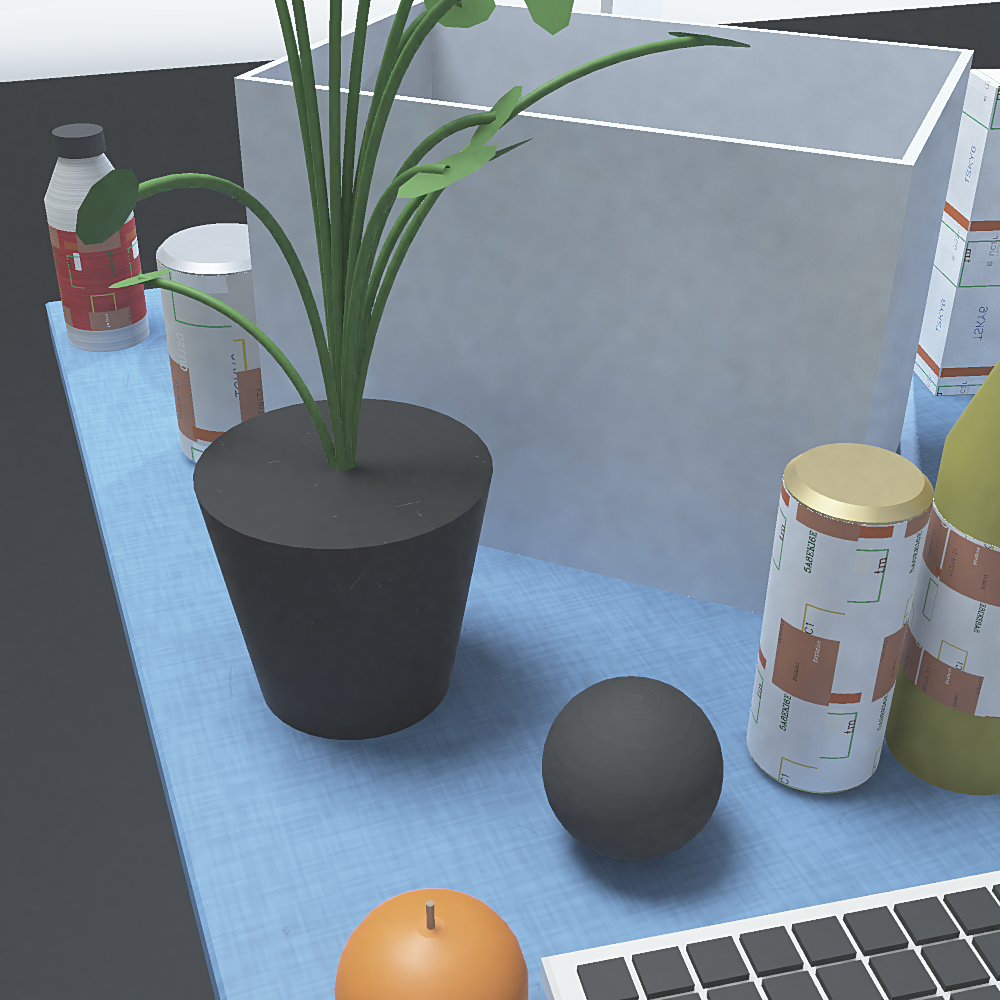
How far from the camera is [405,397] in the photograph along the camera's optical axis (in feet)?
2.159

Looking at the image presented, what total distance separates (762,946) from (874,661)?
0.113 m

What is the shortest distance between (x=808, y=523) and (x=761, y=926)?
13.9cm

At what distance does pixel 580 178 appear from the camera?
567 millimetres

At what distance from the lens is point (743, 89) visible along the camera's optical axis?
2.352ft

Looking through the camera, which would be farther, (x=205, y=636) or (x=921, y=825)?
(x=205, y=636)

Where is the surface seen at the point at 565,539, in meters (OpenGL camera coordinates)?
(0.032, -0.019, -0.661)

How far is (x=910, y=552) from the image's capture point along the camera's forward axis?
1.564ft

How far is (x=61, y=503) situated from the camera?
94.61 inches

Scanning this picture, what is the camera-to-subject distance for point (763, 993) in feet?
1.435

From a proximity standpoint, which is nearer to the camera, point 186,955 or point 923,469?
point 923,469

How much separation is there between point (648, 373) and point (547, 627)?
12.6cm

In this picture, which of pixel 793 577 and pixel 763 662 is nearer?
pixel 793 577

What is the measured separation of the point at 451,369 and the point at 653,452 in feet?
0.340

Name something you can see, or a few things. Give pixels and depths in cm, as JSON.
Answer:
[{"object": "ball", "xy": [632, 768], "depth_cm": 46.6}]

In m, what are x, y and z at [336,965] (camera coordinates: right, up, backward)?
(-0.056, -0.159, -0.462)

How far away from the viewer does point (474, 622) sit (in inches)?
24.77

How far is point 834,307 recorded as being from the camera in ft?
1.805
